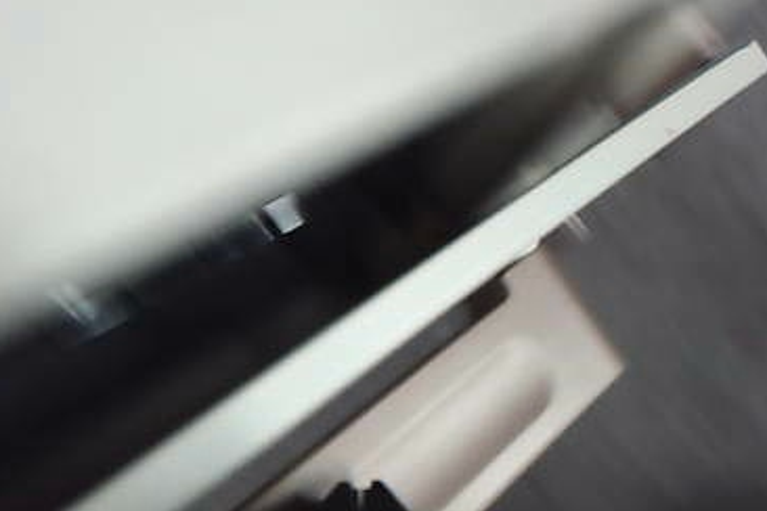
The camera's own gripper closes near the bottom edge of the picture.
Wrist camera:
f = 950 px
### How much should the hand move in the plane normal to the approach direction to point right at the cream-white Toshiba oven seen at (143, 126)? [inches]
Left 1.1 in / up 1.9 in.

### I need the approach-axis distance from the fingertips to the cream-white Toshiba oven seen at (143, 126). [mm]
Roughly 9 mm.

